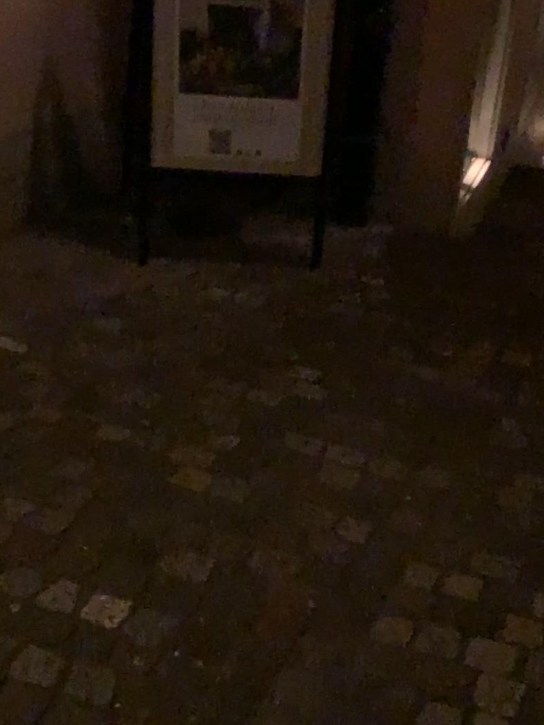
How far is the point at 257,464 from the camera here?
254 centimetres

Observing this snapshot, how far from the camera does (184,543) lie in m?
2.22

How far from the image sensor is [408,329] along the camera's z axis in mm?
3418

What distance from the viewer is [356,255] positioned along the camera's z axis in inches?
156

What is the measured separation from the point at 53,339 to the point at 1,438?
0.56 metres

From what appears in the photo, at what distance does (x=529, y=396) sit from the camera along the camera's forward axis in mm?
3038

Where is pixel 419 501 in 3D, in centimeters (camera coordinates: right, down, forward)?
(33, 31, 246)

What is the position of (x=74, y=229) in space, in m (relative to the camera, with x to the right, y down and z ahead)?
(-0.67, -0.45, 3.84)

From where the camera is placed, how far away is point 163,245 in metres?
3.82

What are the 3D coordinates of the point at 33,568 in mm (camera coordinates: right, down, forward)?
(-453, 392, 2085)

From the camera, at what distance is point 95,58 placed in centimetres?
384

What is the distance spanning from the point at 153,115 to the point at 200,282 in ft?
1.75

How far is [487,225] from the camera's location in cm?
451

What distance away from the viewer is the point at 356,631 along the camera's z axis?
2.02 meters
